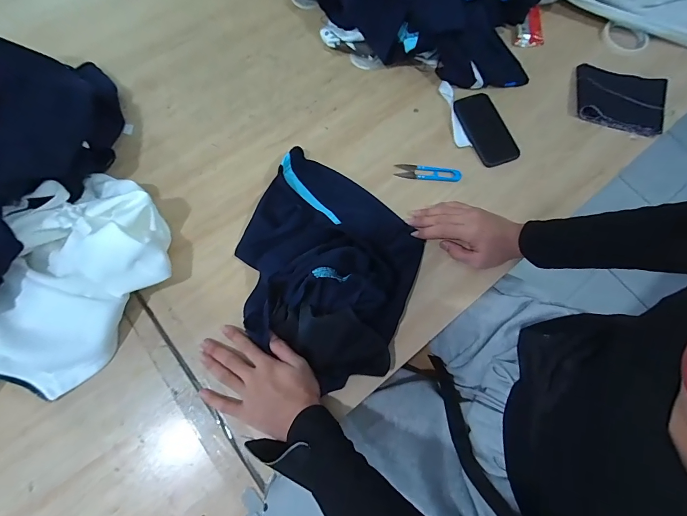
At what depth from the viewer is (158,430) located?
1.647ft

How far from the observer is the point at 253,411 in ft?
1.618

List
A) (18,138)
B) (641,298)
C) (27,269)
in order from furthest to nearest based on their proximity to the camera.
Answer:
(641,298) > (27,269) > (18,138)

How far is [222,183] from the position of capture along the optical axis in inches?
24.78

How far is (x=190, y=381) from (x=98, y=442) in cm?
14.1

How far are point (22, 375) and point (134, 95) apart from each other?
0.505 metres

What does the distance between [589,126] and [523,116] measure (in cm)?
13.0

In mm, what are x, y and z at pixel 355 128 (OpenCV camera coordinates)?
(22, -245, 670)

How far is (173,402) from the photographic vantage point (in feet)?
1.684

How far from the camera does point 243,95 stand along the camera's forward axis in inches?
26.95

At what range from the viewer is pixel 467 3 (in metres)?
0.637

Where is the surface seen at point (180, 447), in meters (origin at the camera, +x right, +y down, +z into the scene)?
(-0.228, 0.266, 0.496)

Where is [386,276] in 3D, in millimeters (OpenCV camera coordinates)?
(64, 27, 526)

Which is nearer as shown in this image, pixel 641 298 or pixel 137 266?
pixel 137 266

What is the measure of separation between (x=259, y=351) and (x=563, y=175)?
63.1 centimetres

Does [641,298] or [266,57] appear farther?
[266,57]

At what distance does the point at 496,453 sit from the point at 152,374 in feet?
1.613

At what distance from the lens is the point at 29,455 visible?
0.480 meters

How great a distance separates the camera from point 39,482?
18.45 inches

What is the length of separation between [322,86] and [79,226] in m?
0.480

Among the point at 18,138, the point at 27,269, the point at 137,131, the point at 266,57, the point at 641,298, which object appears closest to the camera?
the point at 18,138

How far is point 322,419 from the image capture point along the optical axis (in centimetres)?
47.1

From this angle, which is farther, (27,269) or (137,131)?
(137,131)
